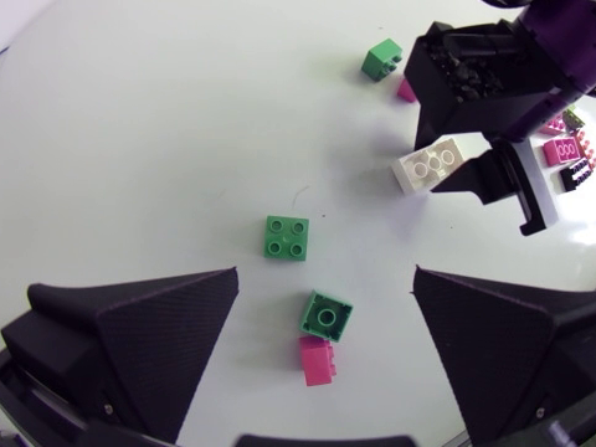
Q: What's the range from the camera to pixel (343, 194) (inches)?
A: The estimated depth of pixel (343, 194) from the camera is 9.1 inches.
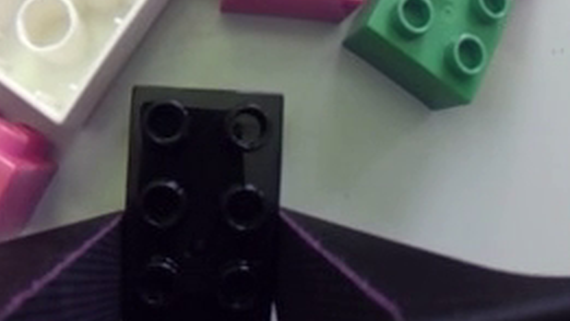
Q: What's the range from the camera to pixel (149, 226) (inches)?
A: The estimated depth of pixel (149, 226) from the camera is 3.7 inches.
